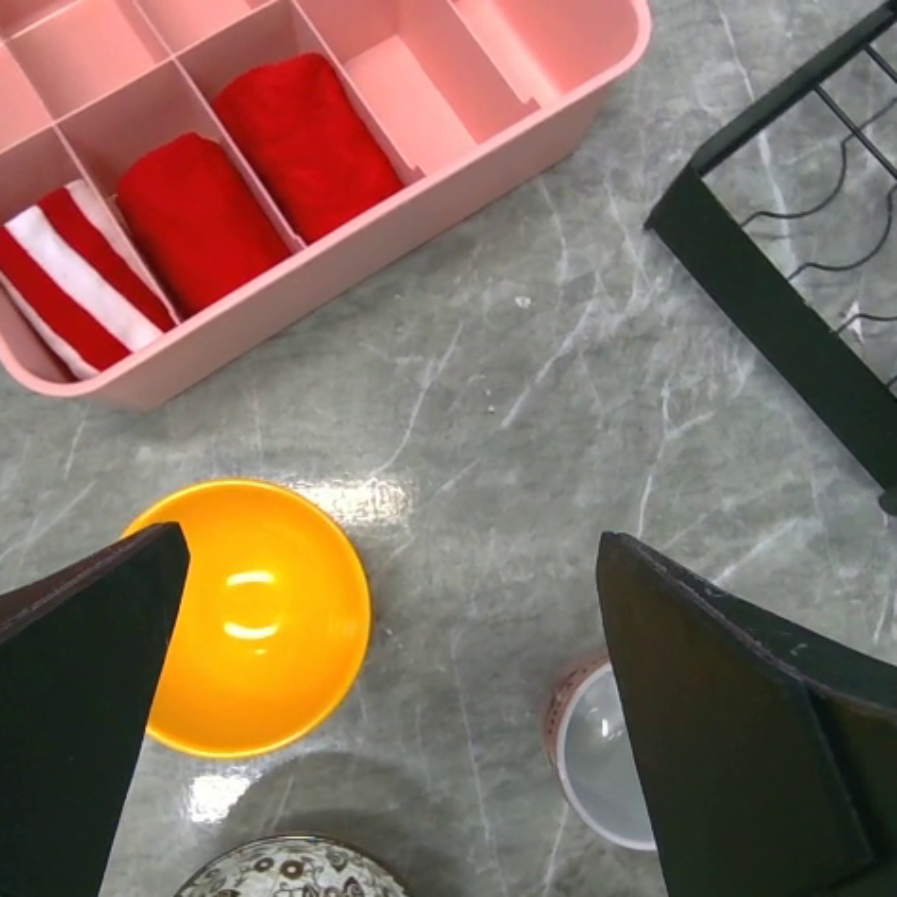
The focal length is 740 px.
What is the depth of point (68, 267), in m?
0.308
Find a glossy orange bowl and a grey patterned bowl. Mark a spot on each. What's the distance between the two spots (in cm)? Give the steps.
Glossy orange bowl: pixel (272, 633), depth ≈ 33.6 cm
Grey patterned bowl: pixel (276, 869), depth ≈ 32.2 cm
Difference in the image plane ≈ 10.1 cm
Depth difference = 33.6 - 32.2 = 1.4 cm
Distance = √(difference in the image plane² + depth difference²) = √(10.1² + 1.4²) = 10.2 cm
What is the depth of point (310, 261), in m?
0.298
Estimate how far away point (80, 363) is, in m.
0.313
